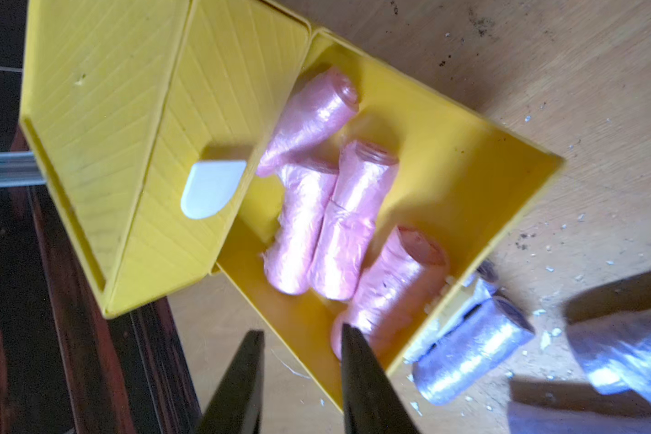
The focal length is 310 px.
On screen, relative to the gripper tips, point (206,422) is lower.
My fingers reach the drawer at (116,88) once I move 9.5 centimetres left, 5.2 centimetres up and 9.9 centimetres forward.
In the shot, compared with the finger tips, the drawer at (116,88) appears higher.
